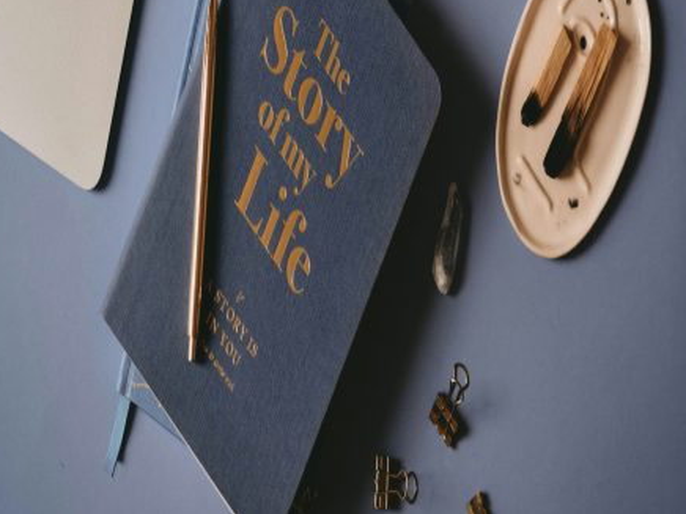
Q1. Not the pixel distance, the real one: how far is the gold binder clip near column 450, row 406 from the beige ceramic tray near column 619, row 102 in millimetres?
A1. about 128 mm

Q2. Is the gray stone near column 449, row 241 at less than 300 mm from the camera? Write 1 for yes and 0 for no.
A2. 0

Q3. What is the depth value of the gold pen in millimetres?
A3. about 651 mm

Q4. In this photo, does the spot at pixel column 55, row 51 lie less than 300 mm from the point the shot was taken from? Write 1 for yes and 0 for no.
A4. 0

